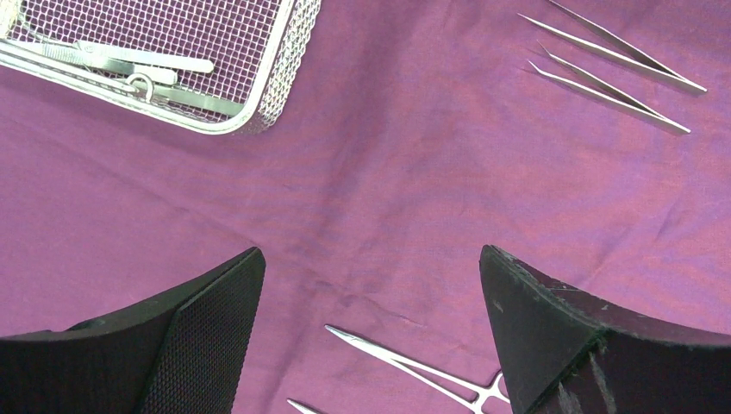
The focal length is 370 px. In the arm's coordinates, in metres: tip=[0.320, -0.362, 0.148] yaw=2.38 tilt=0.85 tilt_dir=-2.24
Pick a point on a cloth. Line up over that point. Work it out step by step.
Cloth: at (430, 155)
Spot straight below the gripper: (389, 229)
Gap right in the image ≈ 0.029 m
Gap up in the image ≈ 0.052 m
Image right, in the arm's axes = (cos(yaw), sin(yaw)) = (cos(2.38), sin(2.38)) = (-0.724, 0.690)
Image up, in the arm's axes = (-sin(yaw), cos(yaw)) = (-0.690, -0.724)
Move = gap right * image right + gap up * image up = 0.029 * (-0.724, 0.690) + 0.052 * (-0.690, -0.724) = (-0.057, -0.018) m
Target = tip + move = (0.320, -0.362) + (-0.057, -0.018) = (0.263, -0.380) m
Length of the move = sqrt((-0.057)^2 + (-0.018)^2) = 0.060 m
Lined up before moving (within 0.02 m)? 0.060 >= 0.02, so no
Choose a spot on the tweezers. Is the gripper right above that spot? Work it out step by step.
Tweezers: at (643, 64)
Spot straight below the gripper: (389, 229)
Gap right in the image ≈ 0.172 m
Gap up in the image ≈ 0.115 m
Image right, in the arm's axes = (cos(yaw), sin(yaw)) = (cos(2.38), sin(2.38)) = (-0.724, 0.690)
Image up, in the arm's axes = (-sin(yaw), cos(yaw)) = (-0.690, -0.724)
Move = gap right * image right + gap up * image up = 0.172 * (-0.724, 0.690) + 0.115 * (-0.690, -0.724) = (-0.204, 0.035) m
Target = tip + move = (0.320, -0.362) + (-0.204, 0.035) = (0.116, -0.327) m
Length of the move = sqrt((-0.204)^2 + 0.035^2) = 0.207 m
Lined up (within 0.02 m)? 0.207 >= 0.02, so no
